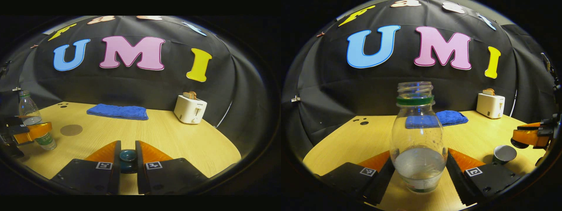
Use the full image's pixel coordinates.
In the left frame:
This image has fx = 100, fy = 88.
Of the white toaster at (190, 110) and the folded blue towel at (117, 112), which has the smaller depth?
The white toaster
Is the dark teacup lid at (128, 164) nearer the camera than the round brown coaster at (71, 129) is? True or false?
True
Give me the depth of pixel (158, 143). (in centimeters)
31.4 cm
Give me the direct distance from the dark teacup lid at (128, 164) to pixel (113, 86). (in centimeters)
57.1 cm
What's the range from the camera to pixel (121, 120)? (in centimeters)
47.9 cm
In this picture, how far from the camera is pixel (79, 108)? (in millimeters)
559 mm
